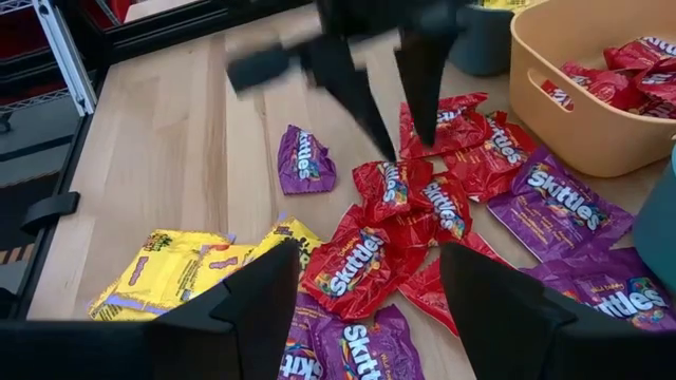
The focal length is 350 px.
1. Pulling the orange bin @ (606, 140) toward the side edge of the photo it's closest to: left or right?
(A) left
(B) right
B
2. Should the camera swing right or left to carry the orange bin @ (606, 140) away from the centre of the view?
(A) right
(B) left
B
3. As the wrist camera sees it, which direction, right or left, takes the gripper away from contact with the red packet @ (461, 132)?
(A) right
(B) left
B
